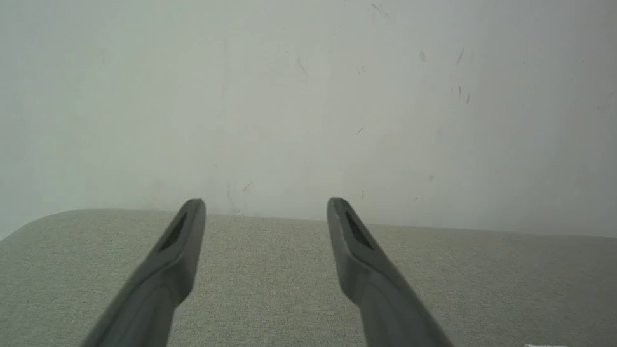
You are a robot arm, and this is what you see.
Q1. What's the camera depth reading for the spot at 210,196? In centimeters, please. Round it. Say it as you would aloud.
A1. Sixty-one centimetres.

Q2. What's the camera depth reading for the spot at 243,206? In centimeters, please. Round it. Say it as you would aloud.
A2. Sixty-three centimetres.

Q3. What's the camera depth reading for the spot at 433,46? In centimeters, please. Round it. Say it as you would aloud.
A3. Fifty-three centimetres.

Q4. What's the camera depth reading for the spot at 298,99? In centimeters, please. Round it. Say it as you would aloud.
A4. Fifty-five centimetres.

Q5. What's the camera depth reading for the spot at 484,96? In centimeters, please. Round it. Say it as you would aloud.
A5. Fifty-seven centimetres.

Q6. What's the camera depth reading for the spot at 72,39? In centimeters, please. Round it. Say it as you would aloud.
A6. Forty-eight centimetres.

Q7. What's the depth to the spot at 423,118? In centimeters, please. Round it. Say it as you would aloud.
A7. Fifty-eight centimetres.

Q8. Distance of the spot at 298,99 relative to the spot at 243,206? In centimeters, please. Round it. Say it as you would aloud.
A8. Twenty-four centimetres.

